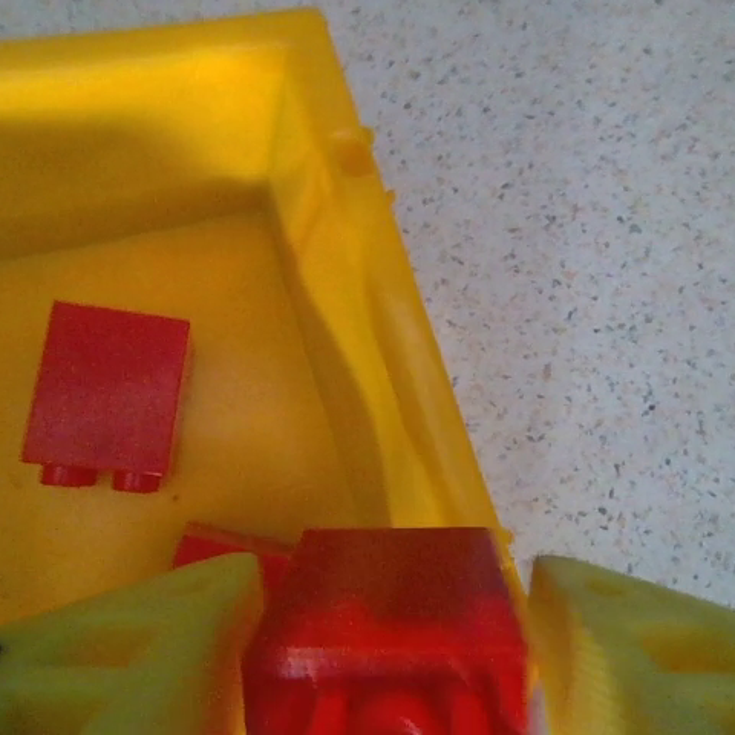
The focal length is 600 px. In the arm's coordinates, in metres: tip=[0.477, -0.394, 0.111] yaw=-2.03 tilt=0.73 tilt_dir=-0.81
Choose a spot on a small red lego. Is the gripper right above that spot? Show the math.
Small red lego: at (104, 405)
Spot straight below the gripper: (393, 585)
Error right in the picture ≈ -0.054 m
Error up in the picture ≈ 0.033 m
Picture right, in the arm's axes = (cos(yaw), sin(yaw)) = (cos(-2.03), sin(-2.03)) = (-0.443, -0.896)
Picture up, in the arm's axes = (-sin(yaw), cos(yaw)) = (0.896, -0.443)
Move = error right × picture right + error up × picture up = -0.054 × (-0.443, -0.896) + 0.033 × (0.896, -0.443) = (0.053, 0.034) m
New position = tip + move = (0.477, -0.394) + (0.053, 0.034) = (0.530, -0.360) m
Length of the move = √(0.053² + 0.034²) = 0.063 m
Lined up (within 0.02 m)? 0.063 ≥ 0.02, so no
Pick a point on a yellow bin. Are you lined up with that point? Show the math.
Yellow bin: at (182, 172)
Spot straight below the gripper: (393, 585)
Error right in the picture ≈ -0.041 m
Error up in the picture ≈ 0.092 m
Picture right, in the arm's axes = (cos(yaw), sin(yaw)) = (cos(-2.03), sin(-2.03)) = (-0.443, -0.896)
Picture up, in the arm's axes = (-sin(yaw), cos(yaw)) = (0.896, -0.443)
Move = error right × picture right + error up × picture up = -0.041 × (-0.443, -0.896) + 0.092 × (0.896, -0.443) = (0.101, -0.004) m
New position = tip + move = (0.477, -0.394) + (0.101, -0.004) = (0.578, -0.398) m
Length of the move = √(0.101² + (-0.004)²) = 0.101 m
Lined up (within 0.02 m)? 0.101 ≥ 0.02, so no
